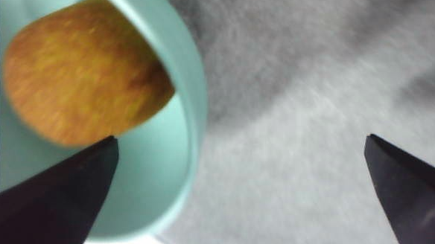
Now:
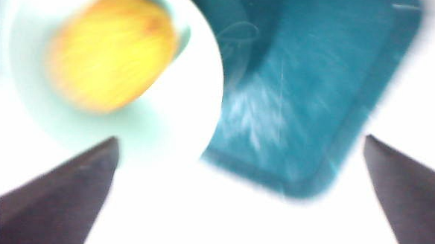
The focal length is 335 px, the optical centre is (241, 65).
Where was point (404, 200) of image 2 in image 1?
on the gripper
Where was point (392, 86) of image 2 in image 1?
out of view
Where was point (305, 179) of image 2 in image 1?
out of view
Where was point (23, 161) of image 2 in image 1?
out of view
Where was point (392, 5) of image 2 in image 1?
out of view
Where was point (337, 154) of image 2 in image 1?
out of view
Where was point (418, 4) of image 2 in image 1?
out of view
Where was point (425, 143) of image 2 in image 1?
out of view
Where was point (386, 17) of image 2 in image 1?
out of view
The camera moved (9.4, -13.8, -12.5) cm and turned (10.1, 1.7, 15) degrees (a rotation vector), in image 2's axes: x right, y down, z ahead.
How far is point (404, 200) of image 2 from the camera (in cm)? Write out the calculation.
In image 1: it moves with the camera, so can't triangulate
Depth by eye ≈ 9.7 cm
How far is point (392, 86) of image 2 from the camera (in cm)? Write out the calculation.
In image 1: out of view, so can't triangulate
Depth by eye ≈ 20.7 cm
